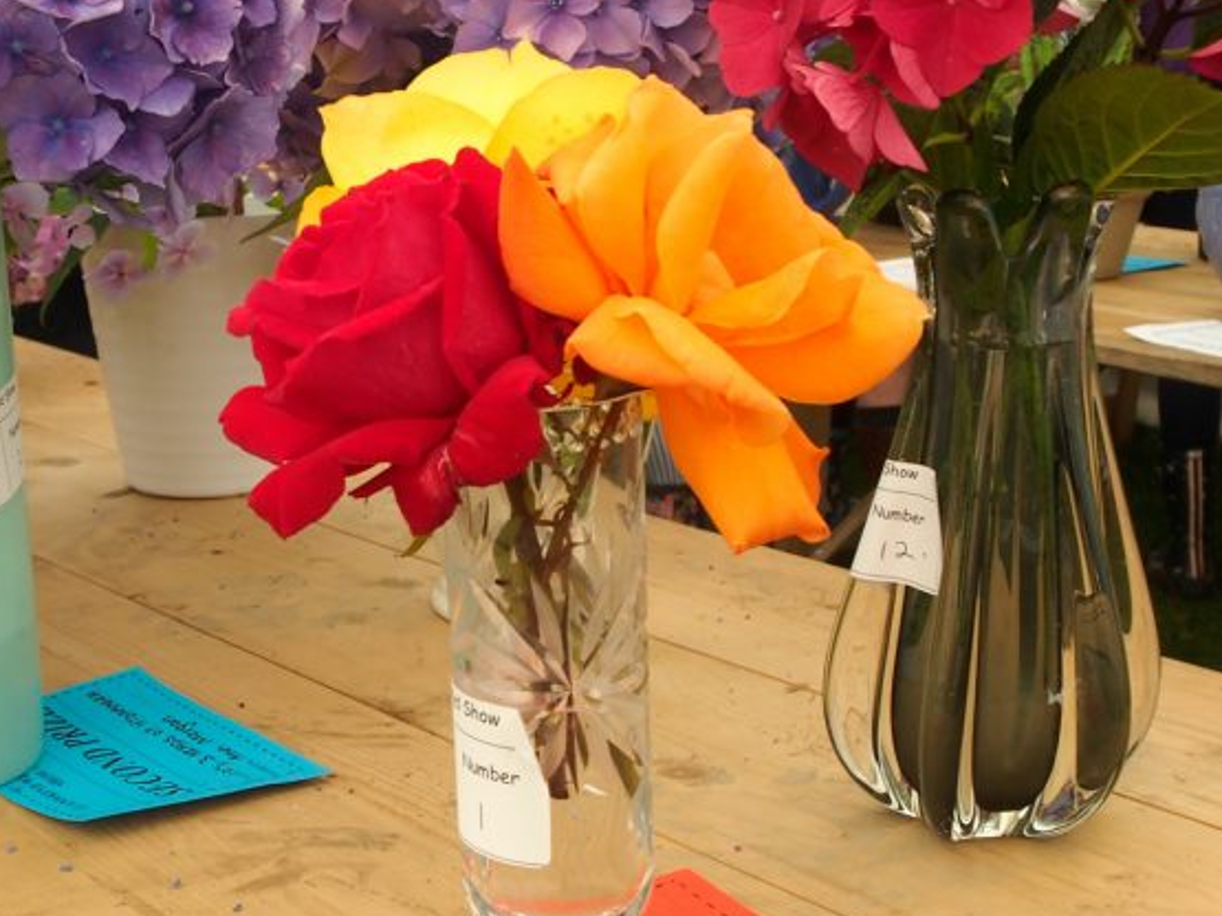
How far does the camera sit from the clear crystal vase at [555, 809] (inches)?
30.2in
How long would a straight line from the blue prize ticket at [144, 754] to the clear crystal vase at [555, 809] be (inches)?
11.3in
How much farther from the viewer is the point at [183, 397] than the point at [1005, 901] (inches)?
17.0in
